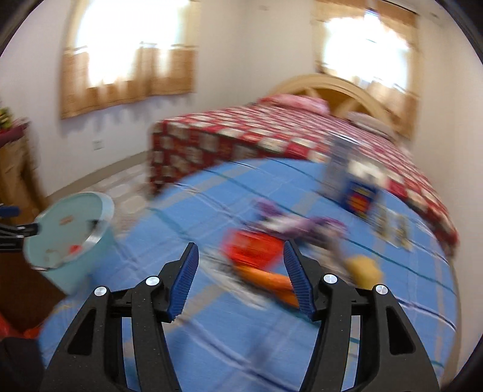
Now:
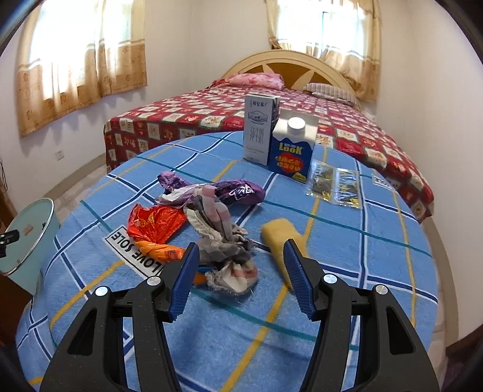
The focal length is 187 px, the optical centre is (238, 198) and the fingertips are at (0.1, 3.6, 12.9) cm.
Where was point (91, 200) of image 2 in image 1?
[169, 212]
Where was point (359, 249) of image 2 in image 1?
[408, 283]
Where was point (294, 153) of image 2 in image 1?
[364, 195]
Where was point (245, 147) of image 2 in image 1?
[319, 182]
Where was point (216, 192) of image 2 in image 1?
[312, 226]
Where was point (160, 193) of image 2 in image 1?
[254, 218]
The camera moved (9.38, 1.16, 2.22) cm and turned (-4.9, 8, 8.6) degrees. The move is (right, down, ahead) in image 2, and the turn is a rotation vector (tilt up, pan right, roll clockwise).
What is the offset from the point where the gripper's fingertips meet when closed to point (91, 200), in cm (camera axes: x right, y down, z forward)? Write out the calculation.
Match in image 1: (169, 212)
Lens distortion: too large to triangulate
Depth ≈ 22.8 cm
Right of the camera ≈ -23.5 cm
Down from the camera ≈ 0.4 cm
From the fingertips = (right, down, depth) − fingertips = (-23.5, 0.4, 22.8) − (0.1, 3.6, 12.9) = (-23.6, -3.2, 9.9) cm
Between the fingers? no
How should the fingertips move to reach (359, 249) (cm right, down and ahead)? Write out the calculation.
Match in image 1: (408, 283)
Lens distortion: too large to triangulate
Depth ≈ 18.4 cm
Right of the camera ≈ 14.5 cm
Down from the camera ≈ 6.2 cm
From the fingertips = (right, down, depth) − fingertips = (14.5, 6.2, 18.4) − (0.1, 3.6, 12.9) = (14.4, 2.6, 5.5) cm
Between the fingers? no
